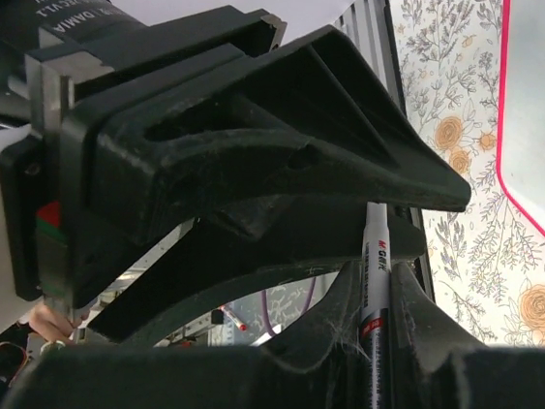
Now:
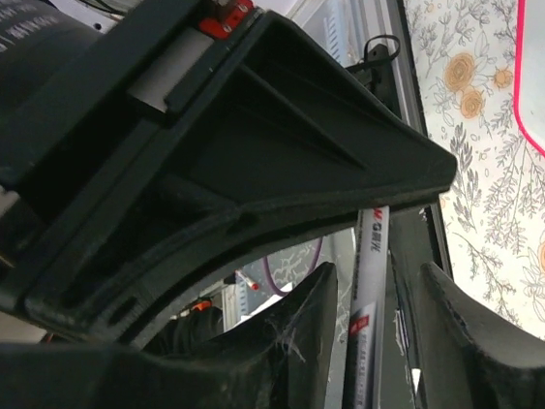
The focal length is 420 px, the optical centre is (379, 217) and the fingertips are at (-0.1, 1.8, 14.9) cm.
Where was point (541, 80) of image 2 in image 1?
[520, 147]
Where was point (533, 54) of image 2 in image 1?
[513, 125]
